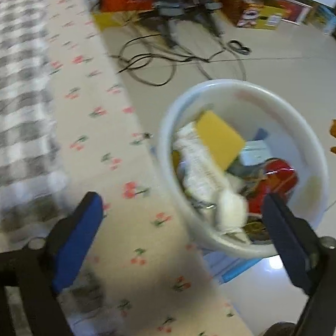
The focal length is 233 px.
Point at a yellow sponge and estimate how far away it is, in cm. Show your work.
Pixel: (221, 139)
Endpoints: (196, 120), (236, 157)
Apparent size = √((236 - 196)² + (157 - 120)²) = 54 px
True size ≈ 6.3 cm
Distance from the camera = focal length · true size / apparent size = 233 · 6.3 / 54 = 27.2 cm
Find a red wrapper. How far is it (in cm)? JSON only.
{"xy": [278, 177], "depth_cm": 23.1}
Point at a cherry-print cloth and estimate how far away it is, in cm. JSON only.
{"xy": [100, 108], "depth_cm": 19.3}
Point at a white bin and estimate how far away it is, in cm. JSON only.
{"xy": [244, 85], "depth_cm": 25.5}
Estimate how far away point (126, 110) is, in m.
0.199
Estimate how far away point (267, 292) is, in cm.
40.4
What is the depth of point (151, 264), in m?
0.137
